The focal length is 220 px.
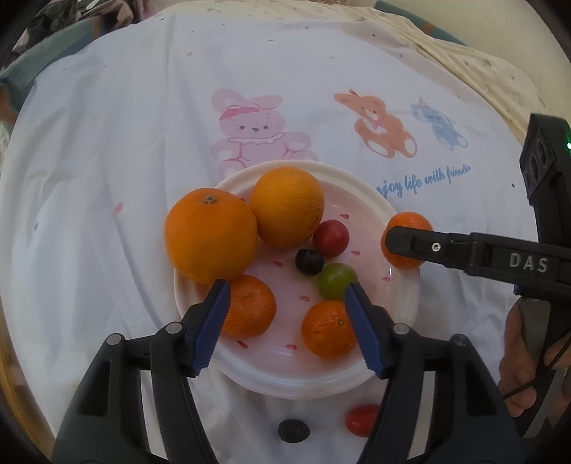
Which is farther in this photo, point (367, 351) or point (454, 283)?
point (454, 283)

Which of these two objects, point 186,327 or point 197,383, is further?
point 197,383

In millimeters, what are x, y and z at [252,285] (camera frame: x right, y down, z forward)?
(-23, 38, 142)

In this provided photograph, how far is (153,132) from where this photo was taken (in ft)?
0.65

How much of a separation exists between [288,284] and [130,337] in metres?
0.14

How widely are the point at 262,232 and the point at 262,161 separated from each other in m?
0.10

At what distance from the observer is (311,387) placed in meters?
0.12

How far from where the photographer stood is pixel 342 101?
0.27m

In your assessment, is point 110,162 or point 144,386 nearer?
point 144,386

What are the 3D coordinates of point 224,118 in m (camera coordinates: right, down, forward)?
(-0.073, -0.130, 0.229)

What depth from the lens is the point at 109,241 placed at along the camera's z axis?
0.14 m

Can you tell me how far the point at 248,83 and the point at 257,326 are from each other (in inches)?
11.76

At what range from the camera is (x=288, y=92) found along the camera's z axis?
0.26 meters

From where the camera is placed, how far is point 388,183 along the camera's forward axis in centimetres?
22.2

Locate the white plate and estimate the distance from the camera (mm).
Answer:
(228,371), 118 mm

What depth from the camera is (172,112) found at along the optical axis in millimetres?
213

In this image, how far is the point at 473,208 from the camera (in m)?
0.23

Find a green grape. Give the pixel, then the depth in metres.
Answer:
[336, 281], 0.157 metres

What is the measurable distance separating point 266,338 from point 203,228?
3.74 inches

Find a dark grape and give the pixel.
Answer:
[309,261]
